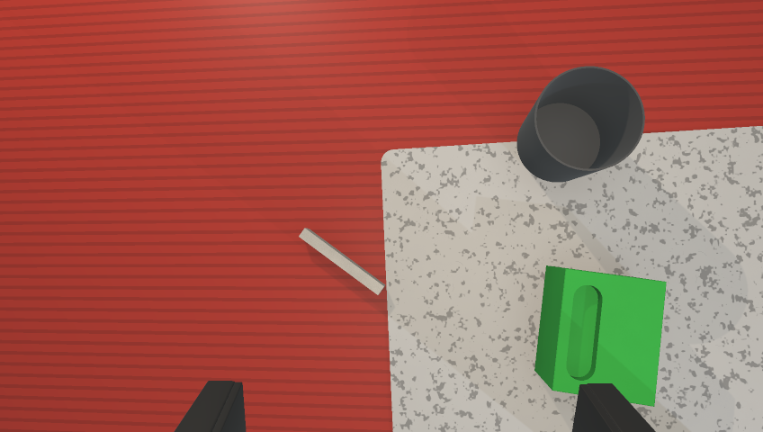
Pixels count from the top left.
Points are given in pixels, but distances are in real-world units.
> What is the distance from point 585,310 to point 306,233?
23.8 centimetres
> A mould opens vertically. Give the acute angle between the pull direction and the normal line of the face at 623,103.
88°
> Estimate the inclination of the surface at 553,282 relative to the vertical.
0°
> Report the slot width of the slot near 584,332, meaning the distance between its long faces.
2.1 centimetres
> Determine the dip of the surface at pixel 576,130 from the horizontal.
0°
